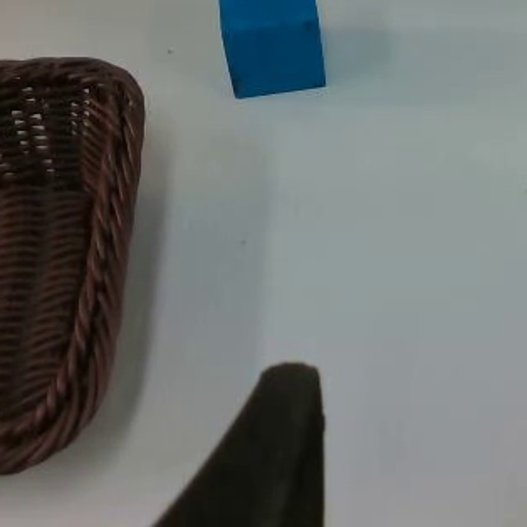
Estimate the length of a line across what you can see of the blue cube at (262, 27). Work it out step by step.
Real size ≈ 4.8 cm
Edge pixels: (221, 34), (318, 20)
Apparent size = sqrt((318 - 221)^2 + (34 - 20)^2) = 98 px
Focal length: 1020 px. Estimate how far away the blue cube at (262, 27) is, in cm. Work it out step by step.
Distance from the camera = focal length * real size / apparent size = 1020 * 4.8 / 98 = 50.0 cm
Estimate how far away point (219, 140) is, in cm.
51.8
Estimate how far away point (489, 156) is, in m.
0.502
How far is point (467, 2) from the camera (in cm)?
57.7
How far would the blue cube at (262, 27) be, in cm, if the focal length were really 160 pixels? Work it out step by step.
Distance from the camera = focal length * real size / apparent size = 160 * 4.8 / 98 = 7.8 cm
